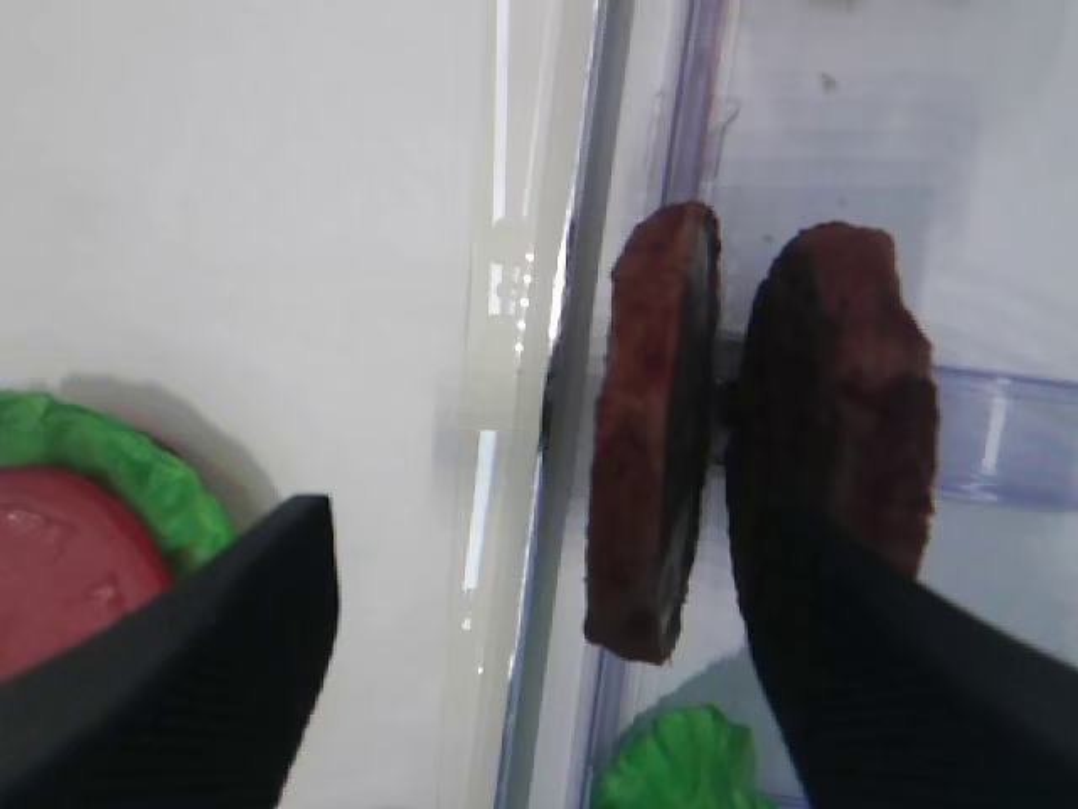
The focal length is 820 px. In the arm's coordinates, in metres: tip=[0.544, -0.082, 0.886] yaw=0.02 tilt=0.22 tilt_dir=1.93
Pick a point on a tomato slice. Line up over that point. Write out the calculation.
Tomato slice: pixel (80, 560)
Where the gripper would land: (565, 407)
Error right in the image ≈ -0.115 m
Error up in the image ≈ -0.033 m
Image right, in the arm's axes = (cos(yaw), sin(yaw)) = (cos(0.02), sin(0.02)) = (1.000, 0.020)
Image up, in the arm's axes = (-sin(yaw), cos(yaw)) = (-0.020, 1.000)
Move = error right × image right + error up × image up = -0.115 × (1.000, 0.020) + (-0.033) × (-0.020, 1.000) = (-0.114, -0.035) m
New position = tip + move = (0.544, -0.082) + (-0.114, -0.035) = (0.430, -0.117) m
Distance to move = √((-0.114)² + (-0.035)²) = 0.119 m
Lined up to begin with (within 0.02 m)? 0.119 ≥ 0.02, so no
